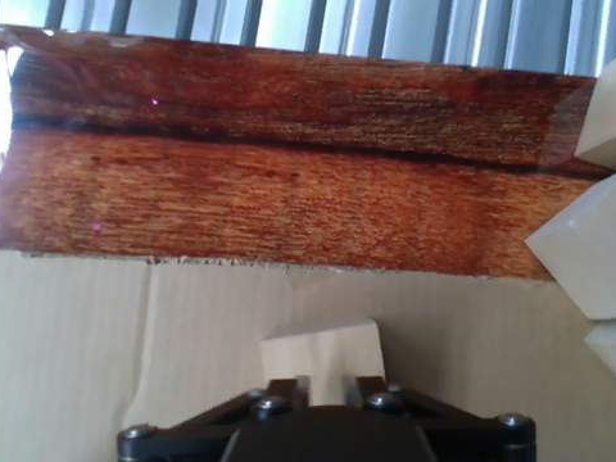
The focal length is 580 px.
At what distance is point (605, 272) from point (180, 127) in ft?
0.841

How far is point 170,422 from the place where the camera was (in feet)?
1.110

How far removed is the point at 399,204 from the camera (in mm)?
356

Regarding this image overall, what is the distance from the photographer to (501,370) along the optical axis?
0.342 m

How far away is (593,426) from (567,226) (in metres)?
0.130

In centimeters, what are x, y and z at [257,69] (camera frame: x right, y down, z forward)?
(-3.1, -10.0, 36.3)

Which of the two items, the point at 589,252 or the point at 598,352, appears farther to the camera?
the point at 598,352

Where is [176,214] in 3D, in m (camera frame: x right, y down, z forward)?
(-0.079, -0.010, 0.356)

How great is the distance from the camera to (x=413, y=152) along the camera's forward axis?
0.359m

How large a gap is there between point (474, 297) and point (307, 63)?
17.7 centimetres

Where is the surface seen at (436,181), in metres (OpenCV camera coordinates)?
(0.080, -0.031, 0.357)

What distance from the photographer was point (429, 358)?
34.3cm

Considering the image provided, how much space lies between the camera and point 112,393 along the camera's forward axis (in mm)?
340

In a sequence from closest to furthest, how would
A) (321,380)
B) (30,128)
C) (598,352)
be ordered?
(321,380)
(598,352)
(30,128)

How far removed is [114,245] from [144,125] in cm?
7.5

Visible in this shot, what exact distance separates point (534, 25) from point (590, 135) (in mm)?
83

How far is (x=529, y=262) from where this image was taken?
0.353 m

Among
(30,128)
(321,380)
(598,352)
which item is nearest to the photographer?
(321,380)

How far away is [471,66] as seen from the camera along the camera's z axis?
14.34 inches

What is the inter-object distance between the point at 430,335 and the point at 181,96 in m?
0.210

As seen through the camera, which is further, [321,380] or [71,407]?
[71,407]

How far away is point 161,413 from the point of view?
0.339 m

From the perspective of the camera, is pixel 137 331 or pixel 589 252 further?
pixel 137 331
